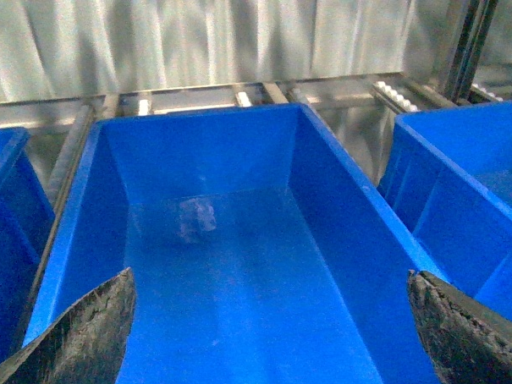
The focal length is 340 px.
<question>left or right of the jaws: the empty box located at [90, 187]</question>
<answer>left</answer>
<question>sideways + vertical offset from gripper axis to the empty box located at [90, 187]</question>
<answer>0.214 metres left, then 0.134 metres down</answer>
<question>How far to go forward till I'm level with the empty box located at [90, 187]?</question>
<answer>approx. 0.330 metres</answer>
